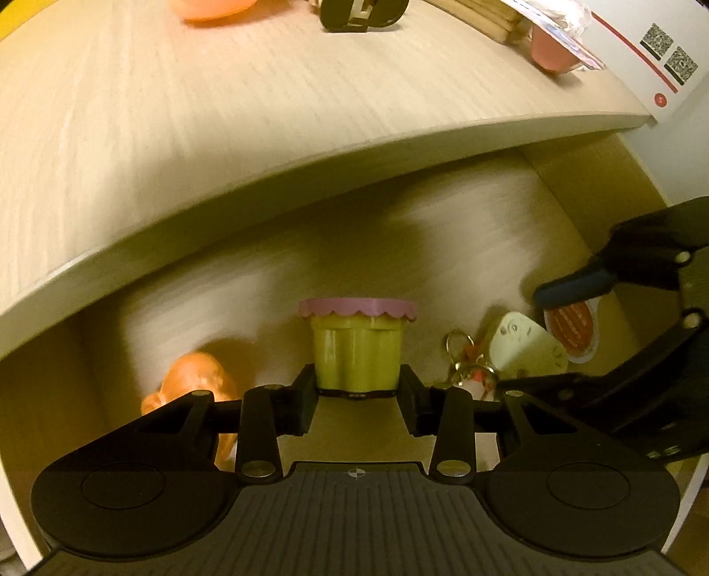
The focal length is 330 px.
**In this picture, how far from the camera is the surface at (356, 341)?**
It's roughly 4.7 inches from the lens.

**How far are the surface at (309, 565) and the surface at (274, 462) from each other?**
About 1.1 inches, straight-line.

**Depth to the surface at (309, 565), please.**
The surface at (309, 565) sits about 1.4 inches away.

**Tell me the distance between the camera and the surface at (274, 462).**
The camera is 2.4 inches from the surface at (274, 462).

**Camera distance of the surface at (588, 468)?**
It's 1.9 inches away.

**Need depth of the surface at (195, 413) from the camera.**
The depth is 3.1 inches.

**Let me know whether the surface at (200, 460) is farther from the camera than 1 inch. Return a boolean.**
true

